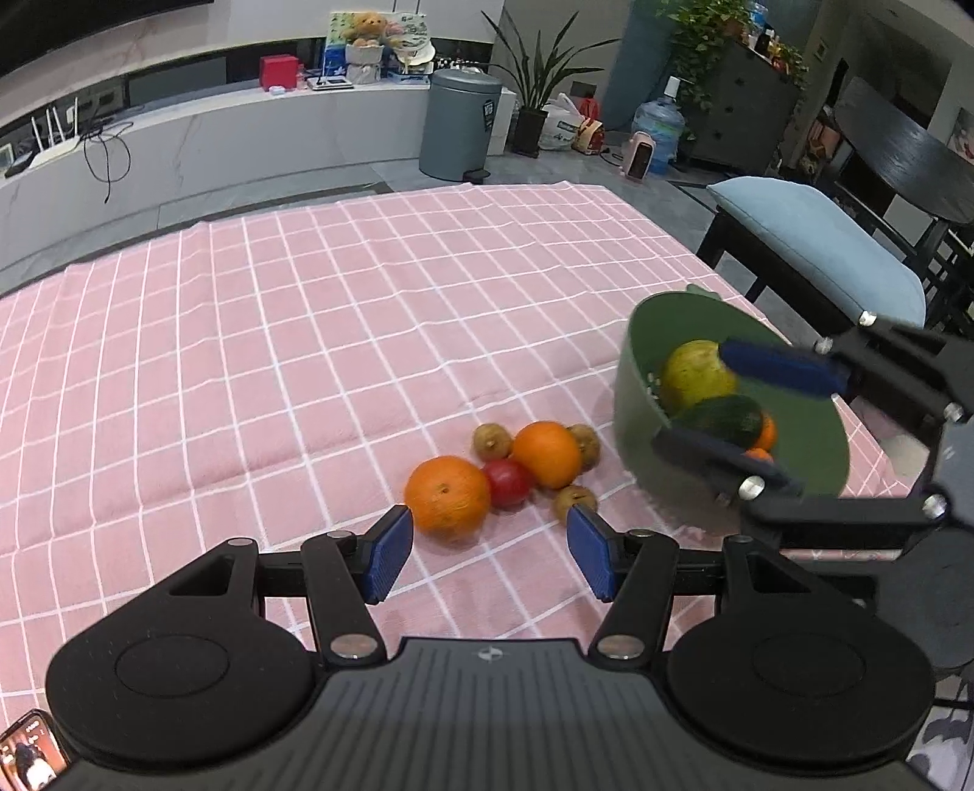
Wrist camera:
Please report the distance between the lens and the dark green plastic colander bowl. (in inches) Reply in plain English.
About 11.2 in.
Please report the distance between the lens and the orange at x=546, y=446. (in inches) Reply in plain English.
About 10.2 in.
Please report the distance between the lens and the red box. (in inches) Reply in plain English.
About 44.9 in.
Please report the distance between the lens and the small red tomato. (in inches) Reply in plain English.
About 10.1 in.
